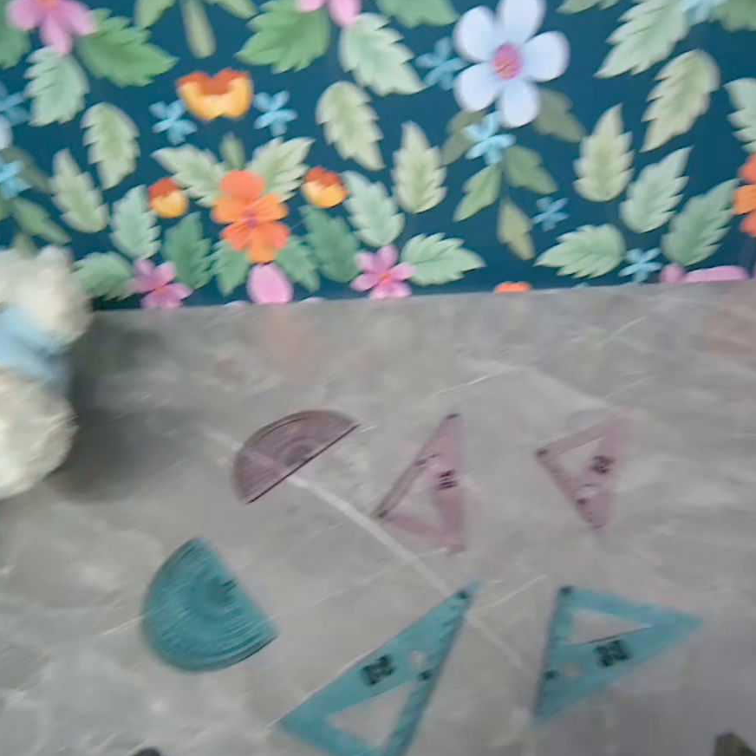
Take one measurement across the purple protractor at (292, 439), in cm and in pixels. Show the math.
True span ≈ 8.9 cm
Edge pixels: (234, 482), (331, 412)
Apparent span = √((331 − 234)² + (482 − 412)²) = 120 px
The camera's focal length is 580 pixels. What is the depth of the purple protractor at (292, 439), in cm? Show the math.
Depth = focal length × true span ÷ apparent span = 580 × 8.9 ÷ 120 = 43.0 cm
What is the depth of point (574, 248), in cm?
54.2
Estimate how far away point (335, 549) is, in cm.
36.9
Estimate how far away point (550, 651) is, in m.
0.309
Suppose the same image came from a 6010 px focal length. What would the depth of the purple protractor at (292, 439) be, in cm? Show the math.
Depth = focal length × true span ÷ apparent span = 6010 × 8.9 ÷ 120 = 445.7 cm
